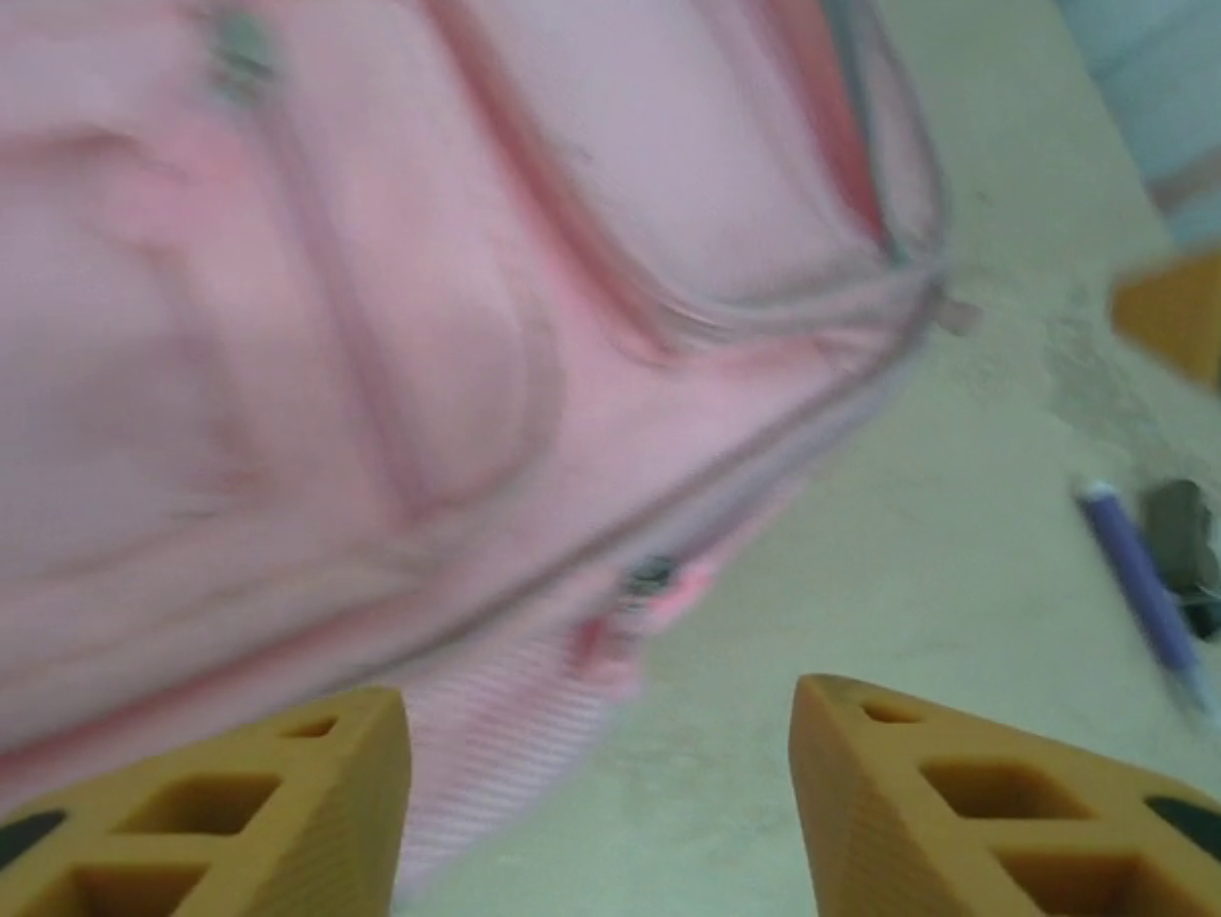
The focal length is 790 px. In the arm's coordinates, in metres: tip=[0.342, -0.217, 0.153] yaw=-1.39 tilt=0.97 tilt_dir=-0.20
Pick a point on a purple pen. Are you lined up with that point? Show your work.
Purple pen: at (1143, 579)
Going straight down, the gripper lands at: (348, 755)
Offset right in the picture ~ 0.378 m
Offset up in the picture ~ 0.088 m
Picture right, in the arm's axes = (cos(yaw), sin(yaw)) = (cos(-1.39), sin(-1.39)) = (0.180, -0.984)
Picture up, in the arm's axes = (-sin(yaw), cos(yaw)) = (0.984, 0.180)
Move = offset right * picture right + offset up * picture up = 0.378 * (0.180, -0.984) + 0.088 * (0.984, 0.180) = (0.155, -0.356) m
Goal = tip + move = (0.342, -0.217) + (0.155, -0.356) = (0.497, -0.573) m
Length of the move = sqrt(0.155**2 + (-0.356)**2) = 0.388 m
Lined up (within 0.02 m)? 0.388 >= 0.02, so no
